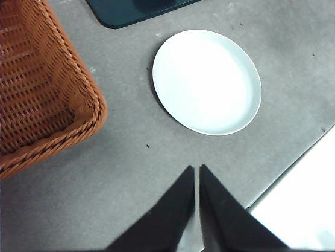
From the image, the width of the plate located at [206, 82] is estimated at 190 millimetres.
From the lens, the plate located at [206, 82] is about 455 millimetres away.
